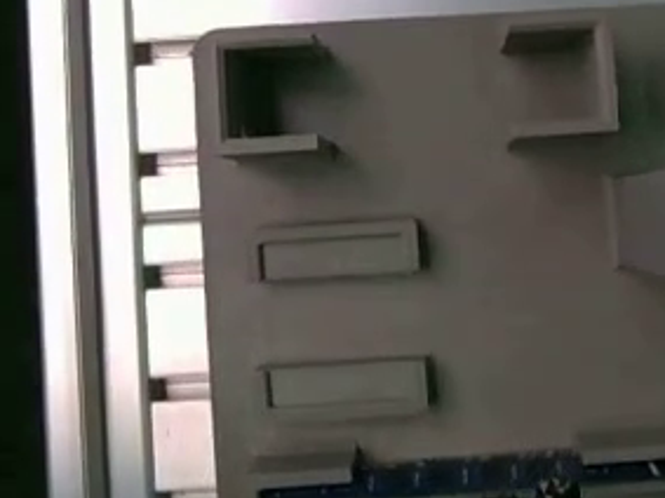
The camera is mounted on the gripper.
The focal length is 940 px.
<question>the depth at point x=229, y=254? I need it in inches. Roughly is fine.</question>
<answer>Around 13 inches.</answer>
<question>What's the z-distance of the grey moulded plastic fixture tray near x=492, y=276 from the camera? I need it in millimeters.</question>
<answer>I'd estimate 322 millimeters.</answer>
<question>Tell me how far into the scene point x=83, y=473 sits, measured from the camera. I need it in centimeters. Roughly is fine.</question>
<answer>Roughly 35 centimeters.</answer>
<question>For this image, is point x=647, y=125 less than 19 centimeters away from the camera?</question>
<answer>Nope</answer>
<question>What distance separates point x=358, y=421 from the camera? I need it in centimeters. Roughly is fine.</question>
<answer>Point x=358, y=421 sits about 33 centimeters away.</answer>
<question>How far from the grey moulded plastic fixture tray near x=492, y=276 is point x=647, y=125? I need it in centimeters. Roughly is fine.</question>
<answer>Estimated: 8 centimeters.</answer>
